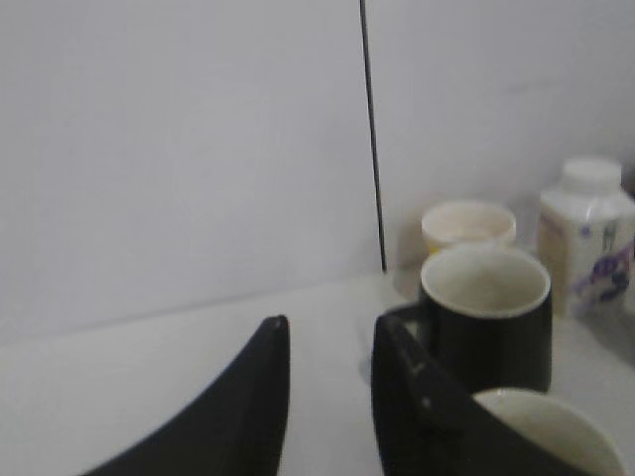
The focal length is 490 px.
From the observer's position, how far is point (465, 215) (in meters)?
0.42

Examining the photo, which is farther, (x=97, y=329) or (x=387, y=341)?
(x=97, y=329)

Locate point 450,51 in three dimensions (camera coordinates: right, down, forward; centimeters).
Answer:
(11.2, -14.3, 41.1)

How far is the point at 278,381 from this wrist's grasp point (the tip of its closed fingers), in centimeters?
2.3

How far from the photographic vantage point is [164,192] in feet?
1.40

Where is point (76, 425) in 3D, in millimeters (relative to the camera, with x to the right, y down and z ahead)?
(-179, 152, 367)

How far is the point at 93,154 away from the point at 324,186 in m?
0.20

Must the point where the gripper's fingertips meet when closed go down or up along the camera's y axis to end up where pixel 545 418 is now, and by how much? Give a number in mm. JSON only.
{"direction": "down", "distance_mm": 60}

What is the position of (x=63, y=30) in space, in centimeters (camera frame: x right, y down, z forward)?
(-18.7, -14.1, 36.4)

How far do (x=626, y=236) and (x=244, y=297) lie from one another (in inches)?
13.02

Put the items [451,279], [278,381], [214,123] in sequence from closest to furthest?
[278,381] → [451,279] → [214,123]

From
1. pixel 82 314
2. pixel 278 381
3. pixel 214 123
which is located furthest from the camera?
pixel 82 314

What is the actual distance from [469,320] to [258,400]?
0.792 feet

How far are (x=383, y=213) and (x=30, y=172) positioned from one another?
1.005ft

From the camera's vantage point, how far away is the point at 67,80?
37.9cm

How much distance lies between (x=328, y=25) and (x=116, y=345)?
13.17 inches

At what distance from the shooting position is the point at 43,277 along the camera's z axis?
445 millimetres

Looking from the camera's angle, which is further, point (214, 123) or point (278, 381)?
point (214, 123)

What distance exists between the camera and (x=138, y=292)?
465 mm

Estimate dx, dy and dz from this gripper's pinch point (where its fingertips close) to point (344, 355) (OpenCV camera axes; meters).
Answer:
(0.019, 0.073, 0.275)

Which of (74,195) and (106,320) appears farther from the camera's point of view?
(106,320)

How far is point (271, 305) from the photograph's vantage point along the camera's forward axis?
1.534 ft

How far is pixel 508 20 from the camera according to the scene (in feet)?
1.34

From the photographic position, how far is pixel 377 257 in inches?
19.08

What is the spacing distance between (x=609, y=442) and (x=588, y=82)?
0.34 meters

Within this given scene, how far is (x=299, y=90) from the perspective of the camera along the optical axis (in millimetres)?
406

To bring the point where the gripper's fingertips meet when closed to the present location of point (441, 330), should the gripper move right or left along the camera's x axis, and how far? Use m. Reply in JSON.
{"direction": "right", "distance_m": 0.077}
